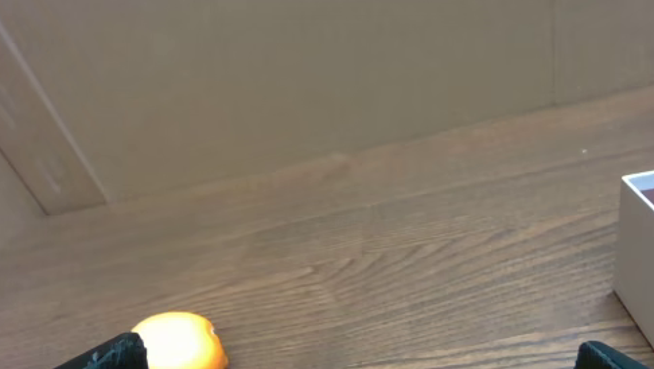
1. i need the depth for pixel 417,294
Maybe 13.3 inches.
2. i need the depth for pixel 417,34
Maybe 21.0 inches.
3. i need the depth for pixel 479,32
Maybe 20.8 inches.
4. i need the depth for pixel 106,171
Maybe 25.6 inches.
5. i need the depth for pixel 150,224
Maybe 23.1 inches.
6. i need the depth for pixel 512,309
Maybe 11.7 inches.
